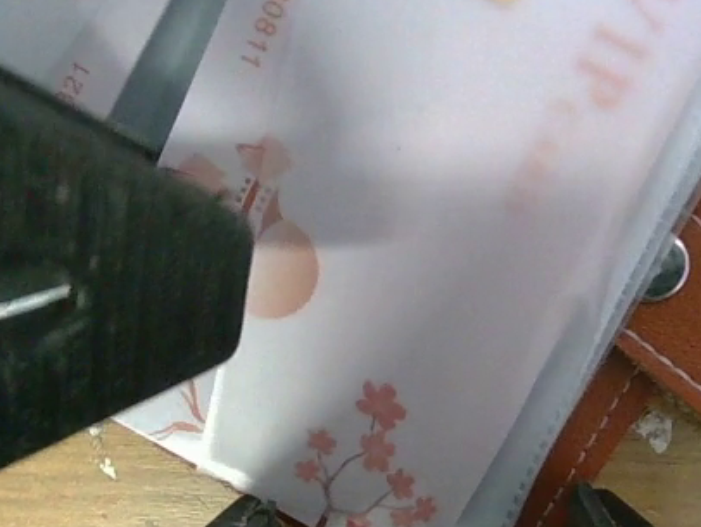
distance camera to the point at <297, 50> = 9 cm
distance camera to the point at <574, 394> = 8 cm
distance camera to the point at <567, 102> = 8 cm
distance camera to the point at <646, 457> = 9 cm
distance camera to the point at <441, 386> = 8 cm
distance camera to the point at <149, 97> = 9 cm
